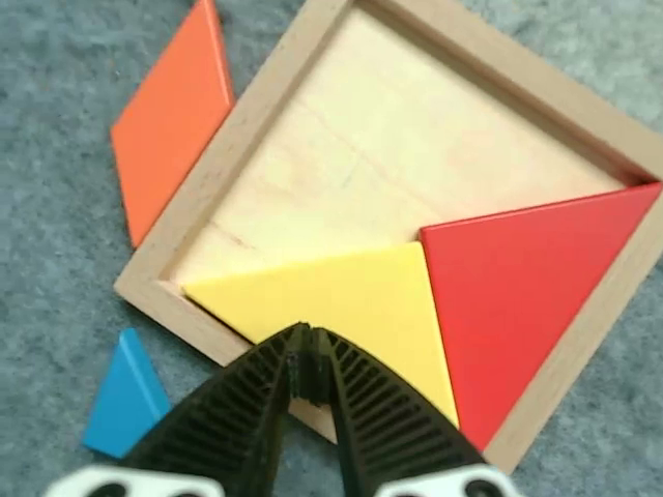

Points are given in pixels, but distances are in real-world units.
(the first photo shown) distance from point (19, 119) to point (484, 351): 150 millimetres
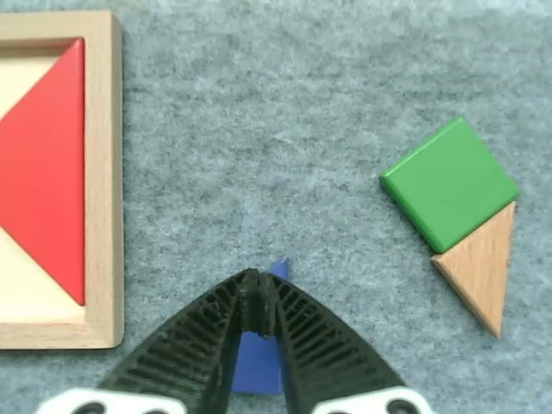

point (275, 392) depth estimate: 132 millimetres
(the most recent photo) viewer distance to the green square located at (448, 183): 135 millimetres
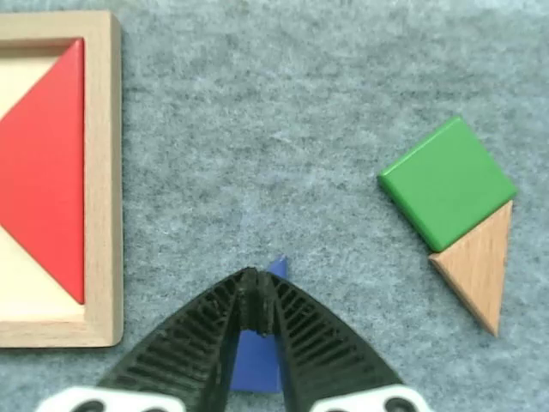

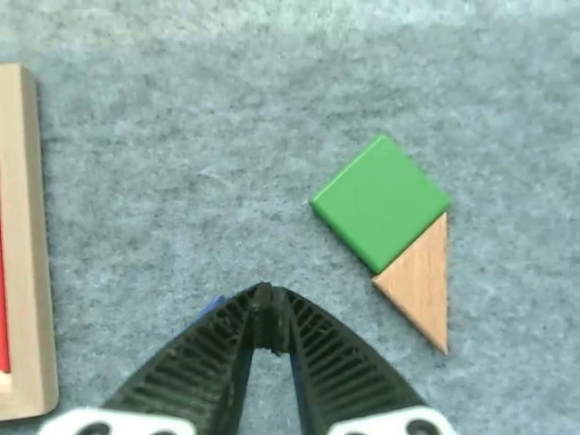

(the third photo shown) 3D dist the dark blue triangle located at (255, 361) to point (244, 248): 39 millimetres
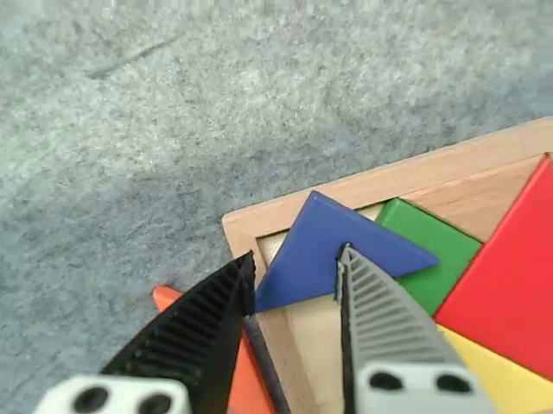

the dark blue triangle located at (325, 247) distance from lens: 128 millimetres
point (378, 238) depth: 124 millimetres
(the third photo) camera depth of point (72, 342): 135 millimetres
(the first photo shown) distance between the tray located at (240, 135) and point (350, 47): 41 millimetres
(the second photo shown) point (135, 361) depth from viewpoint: 85 millimetres
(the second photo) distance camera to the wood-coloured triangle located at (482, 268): 135 millimetres
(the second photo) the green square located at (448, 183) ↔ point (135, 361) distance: 111 millimetres
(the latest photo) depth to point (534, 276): 134 millimetres
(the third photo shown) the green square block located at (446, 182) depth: 135 millimetres
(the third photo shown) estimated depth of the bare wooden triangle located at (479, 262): 135 millimetres
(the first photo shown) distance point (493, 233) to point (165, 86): 99 millimetres
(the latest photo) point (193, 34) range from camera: 125 millimetres
